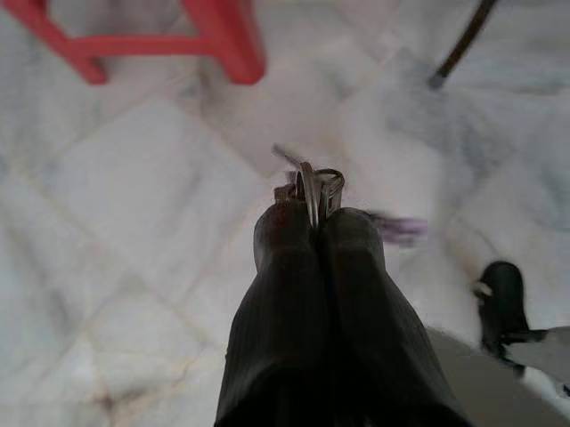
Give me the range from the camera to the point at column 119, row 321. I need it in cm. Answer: 69.1 centimeters from the camera.
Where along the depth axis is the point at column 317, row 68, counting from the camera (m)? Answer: Estimated at 0.664 meters.
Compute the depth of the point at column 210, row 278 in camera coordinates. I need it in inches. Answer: It's 26.7 inches away.
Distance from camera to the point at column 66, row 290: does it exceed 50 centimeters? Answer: yes
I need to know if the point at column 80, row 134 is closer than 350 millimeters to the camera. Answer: no
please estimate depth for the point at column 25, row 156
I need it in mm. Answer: About 723 millimeters from the camera.
